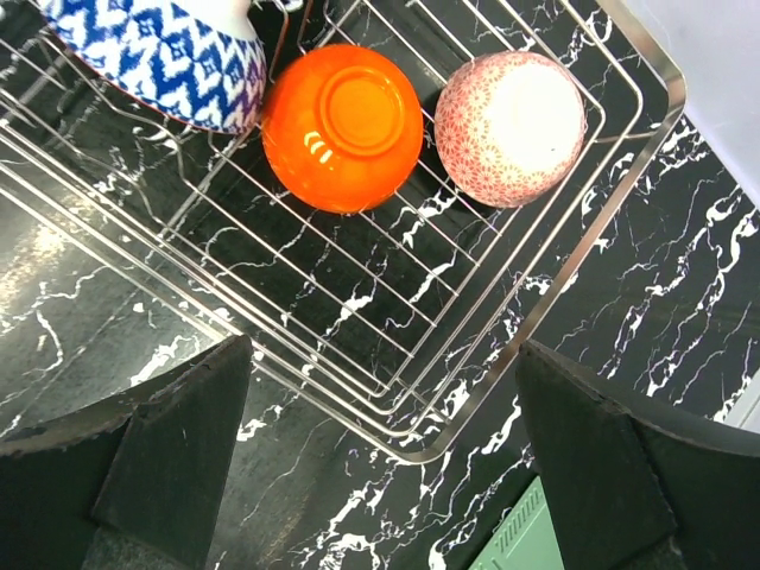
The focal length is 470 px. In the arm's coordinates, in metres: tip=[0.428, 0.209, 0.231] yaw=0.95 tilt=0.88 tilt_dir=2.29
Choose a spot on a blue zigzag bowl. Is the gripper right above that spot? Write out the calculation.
Blue zigzag bowl: pixel (188, 58)
Spot straight below the gripper: (306, 308)
Gap right in the image ≈ -0.068 m
Gap up in the image ≈ 0.128 m
Image right, in the arm's axes = (cos(yaw), sin(yaw)) = (cos(0.95), sin(0.95)) = (0.582, 0.813)
Image up, in the arm's axes = (-sin(yaw), cos(yaw)) = (-0.813, 0.582)
Move = gap right * image right + gap up * image up = -0.068 * (0.582, 0.813) + 0.128 * (-0.813, 0.582) = (-0.144, 0.019) m
Goal = tip + move = (0.428, 0.209) + (-0.144, 0.019) = (0.284, 0.228) m
Distance to move = sqrt((-0.144)^2 + 0.019^2) = 0.145 m
Lined up (within 0.02 m)? 0.145 >= 0.02, so no
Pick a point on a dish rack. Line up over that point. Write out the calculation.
Dish rack: pixel (381, 314)
Spot straight below the gripper: (306, 308)
Gap right in the image ≈ 0.059 m
Gap up in the image ≈ -0.006 m
Image right, in the arm's axes = (cos(yaw), sin(yaw)) = (cos(0.95), sin(0.95)) = (0.582, 0.813)
Image up, in the arm's axes = (-sin(yaw), cos(yaw)) = (-0.813, 0.582)
Move = gap right * image right + gap up * image up = 0.059 * (0.582, 0.813) + (-0.006) * (-0.813, 0.582) = (0.039, 0.044) m
Goal = tip + move = (0.428, 0.209) + (0.039, 0.044) = (0.467, 0.253) m
Distance to move = sqrt(0.039^2 + 0.044^2) = 0.059 m
Lined up to begin with (within 0.02 m)? 0.059 >= 0.02, so no
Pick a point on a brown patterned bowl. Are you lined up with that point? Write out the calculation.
Brown patterned bowl: pixel (511, 119)
Spot straight below the gripper: (306, 308)
Gap right in the image ≈ 0.126 m
Gap up in the image ≈ 0.128 m
Image right, in the arm's axes = (cos(yaw), sin(yaw)) = (cos(0.95), sin(0.95)) = (0.582, 0.813)
Image up, in the arm's axes = (-sin(yaw), cos(yaw)) = (-0.813, 0.582)
Move = gap right * image right + gap up * image up = 0.126 * (0.582, 0.813) + 0.128 * (-0.813, 0.582) = (-0.031, 0.177) m
Goal = tip + move = (0.428, 0.209) + (-0.031, 0.177) = (0.397, 0.386) m
Distance to move = sqrt((-0.031)^2 + 0.177^2) = 0.180 m
Lined up (within 0.02 m)? 0.180 >= 0.02, so no
